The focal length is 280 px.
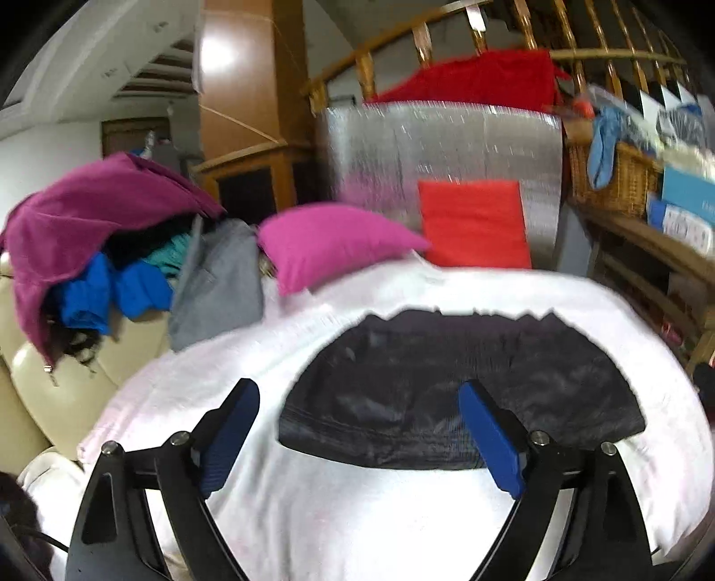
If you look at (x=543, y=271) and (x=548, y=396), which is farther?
(x=543, y=271)

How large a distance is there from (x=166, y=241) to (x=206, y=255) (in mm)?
134

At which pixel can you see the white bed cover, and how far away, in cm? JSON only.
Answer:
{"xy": [357, 513], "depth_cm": 23.8}

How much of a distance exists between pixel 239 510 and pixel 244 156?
103.6 cm

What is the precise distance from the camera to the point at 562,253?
950 millimetres

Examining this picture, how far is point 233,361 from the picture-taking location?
19.72 inches

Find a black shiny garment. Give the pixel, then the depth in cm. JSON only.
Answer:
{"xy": [417, 395], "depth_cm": 30.4}

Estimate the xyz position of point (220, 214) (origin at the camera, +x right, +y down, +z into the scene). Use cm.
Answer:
(-46.8, -31.6, 82.0)

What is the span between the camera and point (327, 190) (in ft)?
3.512

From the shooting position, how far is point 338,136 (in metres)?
0.935

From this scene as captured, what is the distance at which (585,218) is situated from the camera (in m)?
0.826

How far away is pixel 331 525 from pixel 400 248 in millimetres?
600

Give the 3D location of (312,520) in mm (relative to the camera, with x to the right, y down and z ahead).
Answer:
(-50, 238, 232)

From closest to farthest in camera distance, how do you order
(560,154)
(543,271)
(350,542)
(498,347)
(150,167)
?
(350,542) → (498,347) → (150,167) → (560,154) → (543,271)

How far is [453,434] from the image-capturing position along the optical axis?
0.255 metres

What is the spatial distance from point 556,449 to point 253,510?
32.4 centimetres

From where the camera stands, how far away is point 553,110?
2.113 ft

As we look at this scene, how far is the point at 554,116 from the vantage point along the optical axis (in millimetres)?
640

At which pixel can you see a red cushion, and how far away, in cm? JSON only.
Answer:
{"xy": [473, 223], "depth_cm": 85.9}

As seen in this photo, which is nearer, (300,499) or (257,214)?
(300,499)

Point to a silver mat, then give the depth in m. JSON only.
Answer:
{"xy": [447, 147], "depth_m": 0.878}

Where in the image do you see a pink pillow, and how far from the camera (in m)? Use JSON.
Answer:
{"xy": [330, 245], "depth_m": 0.598}
